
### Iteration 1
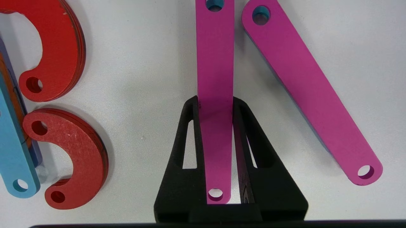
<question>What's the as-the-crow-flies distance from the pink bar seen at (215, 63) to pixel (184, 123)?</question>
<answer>1.4 inches.</answer>

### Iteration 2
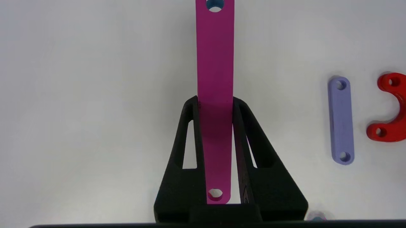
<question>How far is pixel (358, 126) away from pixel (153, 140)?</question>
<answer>8.5 inches.</answer>
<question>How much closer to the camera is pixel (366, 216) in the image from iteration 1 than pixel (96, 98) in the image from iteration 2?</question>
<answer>3.7 inches.</answer>

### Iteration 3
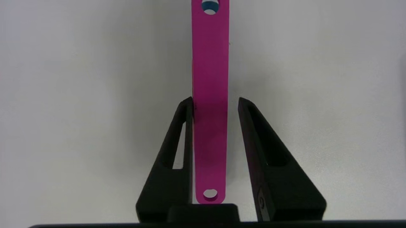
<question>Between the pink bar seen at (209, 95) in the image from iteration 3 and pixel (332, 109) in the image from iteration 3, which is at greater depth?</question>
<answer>Pixel (332, 109) in the image from iteration 3.</answer>
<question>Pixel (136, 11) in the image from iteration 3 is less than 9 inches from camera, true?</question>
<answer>Yes.</answer>
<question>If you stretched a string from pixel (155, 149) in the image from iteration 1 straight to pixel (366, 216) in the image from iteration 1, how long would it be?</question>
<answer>6.2 inches.</answer>
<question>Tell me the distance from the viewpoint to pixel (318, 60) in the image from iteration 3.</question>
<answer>5.3 inches.</answer>
